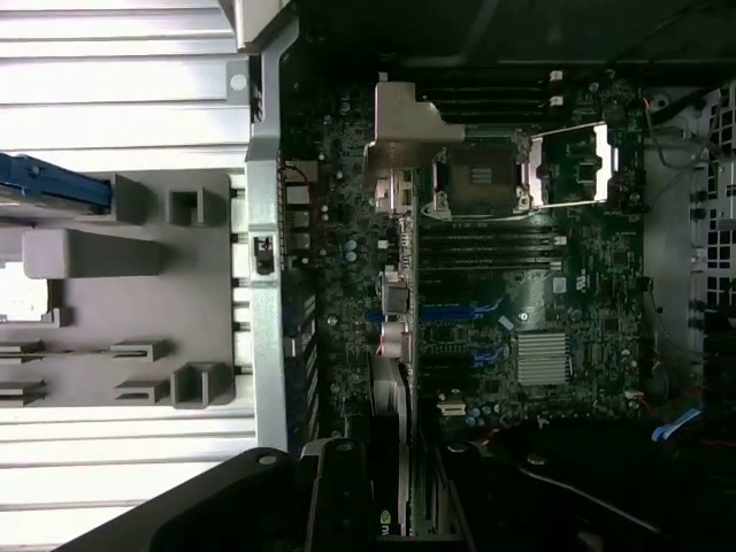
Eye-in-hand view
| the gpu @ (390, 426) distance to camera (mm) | 135 |
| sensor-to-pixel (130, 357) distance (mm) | 378 |
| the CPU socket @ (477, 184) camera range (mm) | 384 |
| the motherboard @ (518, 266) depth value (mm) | 387 |
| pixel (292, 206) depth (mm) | 359 |
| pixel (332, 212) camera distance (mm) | 383 |
